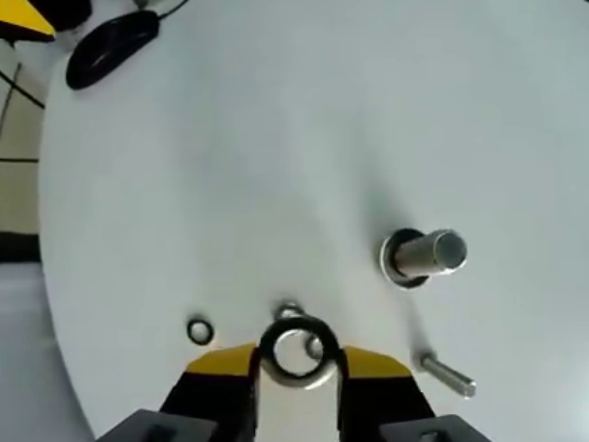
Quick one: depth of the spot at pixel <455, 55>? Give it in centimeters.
about 20.1 cm
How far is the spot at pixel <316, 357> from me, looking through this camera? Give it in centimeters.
about 16.1 cm
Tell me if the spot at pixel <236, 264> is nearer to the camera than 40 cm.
yes
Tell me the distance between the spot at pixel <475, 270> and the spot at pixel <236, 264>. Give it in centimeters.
about 15.5 cm
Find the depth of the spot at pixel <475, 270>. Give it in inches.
about 6.6 in
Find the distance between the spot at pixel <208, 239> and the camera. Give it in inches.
about 7.0 in
